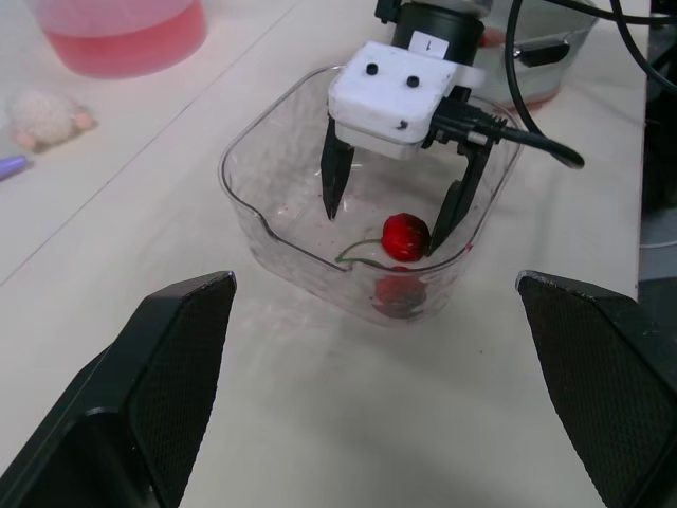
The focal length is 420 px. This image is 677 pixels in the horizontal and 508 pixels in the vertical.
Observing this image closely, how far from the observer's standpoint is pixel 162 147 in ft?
1.175

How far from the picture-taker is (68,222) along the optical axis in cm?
31.1

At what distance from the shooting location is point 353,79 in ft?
0.583

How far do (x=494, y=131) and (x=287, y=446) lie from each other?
18.4 cm

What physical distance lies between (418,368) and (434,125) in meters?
0.135

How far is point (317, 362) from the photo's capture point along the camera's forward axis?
0.243 meters

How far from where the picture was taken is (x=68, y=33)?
38.8 cm

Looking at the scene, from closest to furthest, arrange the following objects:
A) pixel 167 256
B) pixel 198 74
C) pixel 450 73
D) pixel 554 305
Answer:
pixel 554 305
pixel 450 73
pixel 167 256
pixel 198 74

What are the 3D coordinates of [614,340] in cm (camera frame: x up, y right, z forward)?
(-1.4, 4.5, 6.6)

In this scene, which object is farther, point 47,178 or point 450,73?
point 47,178

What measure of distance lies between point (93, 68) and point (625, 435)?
1.656 ft

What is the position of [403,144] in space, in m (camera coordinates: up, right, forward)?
(0.047, 0.028, 0.177)

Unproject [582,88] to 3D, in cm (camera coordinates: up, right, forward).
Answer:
(15.8, 23.1, 38.9)

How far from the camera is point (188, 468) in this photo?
0.237 ft

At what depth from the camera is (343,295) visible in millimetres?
250

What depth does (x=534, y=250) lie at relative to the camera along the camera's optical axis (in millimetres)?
285

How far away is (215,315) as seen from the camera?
0.280ft

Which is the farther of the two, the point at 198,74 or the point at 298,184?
the point at 198,74

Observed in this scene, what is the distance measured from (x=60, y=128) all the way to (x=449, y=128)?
342mm

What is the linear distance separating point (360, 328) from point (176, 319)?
0.634ft

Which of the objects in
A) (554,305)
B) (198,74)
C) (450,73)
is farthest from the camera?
(198,74)

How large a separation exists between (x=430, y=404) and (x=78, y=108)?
0.381 m

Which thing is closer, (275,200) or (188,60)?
(275,200)
